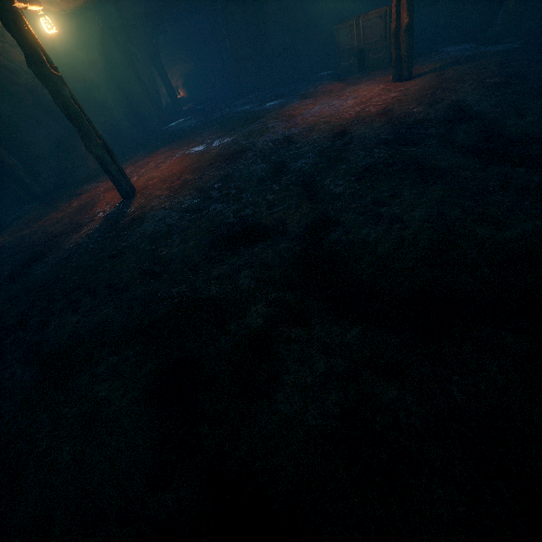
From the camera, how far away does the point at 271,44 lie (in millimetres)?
13859

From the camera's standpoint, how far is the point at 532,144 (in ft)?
12.8

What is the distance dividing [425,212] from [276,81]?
14760mm

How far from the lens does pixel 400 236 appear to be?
3.05 meters

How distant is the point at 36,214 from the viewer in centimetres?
869

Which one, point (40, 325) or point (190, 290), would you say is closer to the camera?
point (190, 290)

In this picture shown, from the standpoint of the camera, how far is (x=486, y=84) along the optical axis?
5961 millimetres

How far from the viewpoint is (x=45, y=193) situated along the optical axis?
10469 mm

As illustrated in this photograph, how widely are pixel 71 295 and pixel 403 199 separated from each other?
4950 millimetres

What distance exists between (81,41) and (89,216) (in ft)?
31.9

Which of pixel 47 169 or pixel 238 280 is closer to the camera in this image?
pixel 238 280

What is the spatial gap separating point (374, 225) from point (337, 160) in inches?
89.8

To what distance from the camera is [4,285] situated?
5348 millimetres

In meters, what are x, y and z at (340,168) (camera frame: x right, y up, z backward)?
(1.25, 1.83, -4.86)

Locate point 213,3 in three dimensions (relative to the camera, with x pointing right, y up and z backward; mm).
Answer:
(-2853, 13333, -13523)

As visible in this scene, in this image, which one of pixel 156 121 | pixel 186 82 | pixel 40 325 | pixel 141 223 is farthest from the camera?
pixel 186 82

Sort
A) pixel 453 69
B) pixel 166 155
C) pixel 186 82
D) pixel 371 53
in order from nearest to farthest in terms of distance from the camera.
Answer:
pixel 453 69, pixel 166 155, pixel 371 53, pixel 186 82

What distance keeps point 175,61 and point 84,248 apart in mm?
22852

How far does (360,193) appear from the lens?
4121mm

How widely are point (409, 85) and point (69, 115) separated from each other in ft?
28.7

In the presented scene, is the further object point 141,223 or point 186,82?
point 186,82

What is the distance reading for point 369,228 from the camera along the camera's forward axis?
340 centimetres

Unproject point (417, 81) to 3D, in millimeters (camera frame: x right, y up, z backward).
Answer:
(4214, 5459, -7816)
